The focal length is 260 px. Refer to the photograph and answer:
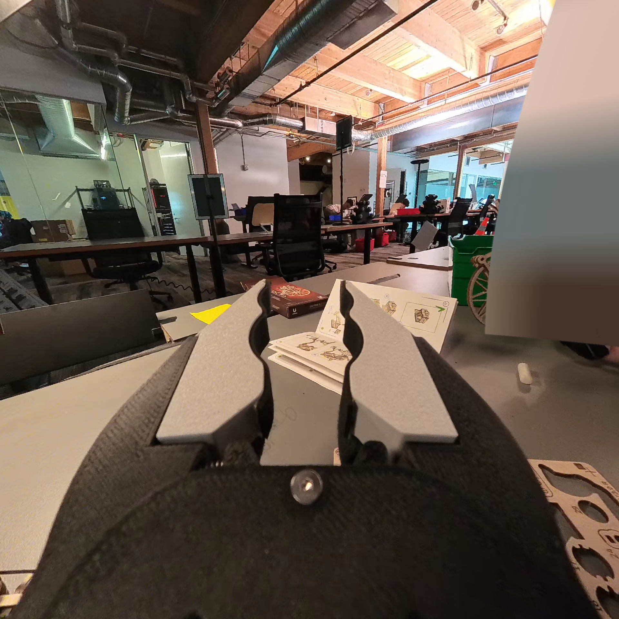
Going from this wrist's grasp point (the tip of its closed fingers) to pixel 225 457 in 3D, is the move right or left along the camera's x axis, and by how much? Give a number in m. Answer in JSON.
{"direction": "left", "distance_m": 0.020}

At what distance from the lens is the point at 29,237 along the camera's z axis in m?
4.259

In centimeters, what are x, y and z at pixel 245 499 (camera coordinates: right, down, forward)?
(-1.2, 3.5, 4.8)

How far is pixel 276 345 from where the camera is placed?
0.997 feet

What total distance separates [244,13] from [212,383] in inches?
166.02

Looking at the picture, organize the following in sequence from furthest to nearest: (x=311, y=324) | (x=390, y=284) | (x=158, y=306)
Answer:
(x=158, y=306) → (x=390, y=284) → (x=311, y=324)

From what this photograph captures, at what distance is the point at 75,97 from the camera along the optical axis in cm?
339.8

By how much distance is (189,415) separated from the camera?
0.067 metres

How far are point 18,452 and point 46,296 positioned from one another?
2.371 metres

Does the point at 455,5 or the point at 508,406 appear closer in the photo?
the point at 508,406

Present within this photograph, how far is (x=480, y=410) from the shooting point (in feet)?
0.226

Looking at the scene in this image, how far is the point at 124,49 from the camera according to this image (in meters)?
3.376

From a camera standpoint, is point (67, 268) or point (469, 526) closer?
point (469, 526)

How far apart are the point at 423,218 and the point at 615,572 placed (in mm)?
4836

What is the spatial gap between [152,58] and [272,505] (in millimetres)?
5717

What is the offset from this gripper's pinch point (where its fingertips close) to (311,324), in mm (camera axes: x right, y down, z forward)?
(3, 38, 259)

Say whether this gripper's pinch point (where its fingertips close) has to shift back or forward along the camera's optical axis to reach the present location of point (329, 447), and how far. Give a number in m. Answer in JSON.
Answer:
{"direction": "forward", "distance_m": 0.041}

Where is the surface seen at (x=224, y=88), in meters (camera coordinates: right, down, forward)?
(-1.244, -3.237, 3.804)

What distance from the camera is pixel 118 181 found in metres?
4.908

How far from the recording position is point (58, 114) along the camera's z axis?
4.076 metres

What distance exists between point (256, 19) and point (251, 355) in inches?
166.08

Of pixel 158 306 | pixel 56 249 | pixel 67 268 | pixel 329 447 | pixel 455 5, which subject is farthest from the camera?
pixel 67 268

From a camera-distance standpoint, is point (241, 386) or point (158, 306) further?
point (158, 306)

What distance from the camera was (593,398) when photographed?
22.8cm

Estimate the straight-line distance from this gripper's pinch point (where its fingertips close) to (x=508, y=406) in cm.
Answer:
21.0

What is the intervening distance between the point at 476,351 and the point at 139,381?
38.7 cm

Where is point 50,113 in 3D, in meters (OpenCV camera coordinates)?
(-4.020, -3.048, 4.035)
